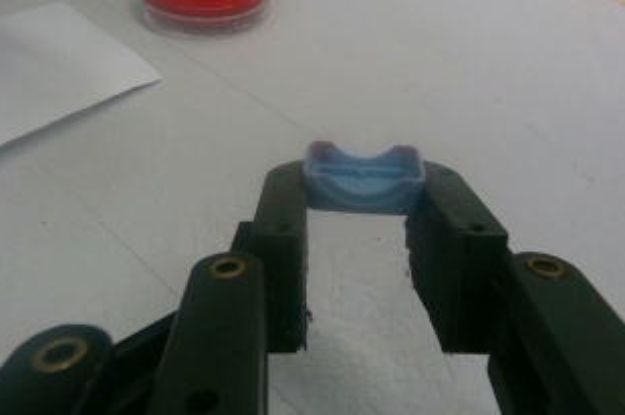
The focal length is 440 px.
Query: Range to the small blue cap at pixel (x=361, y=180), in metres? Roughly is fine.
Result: Roughly 0.08 metres from the viewpoint.
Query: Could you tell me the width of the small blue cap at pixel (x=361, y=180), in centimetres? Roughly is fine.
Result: Around 1 centimetre across.
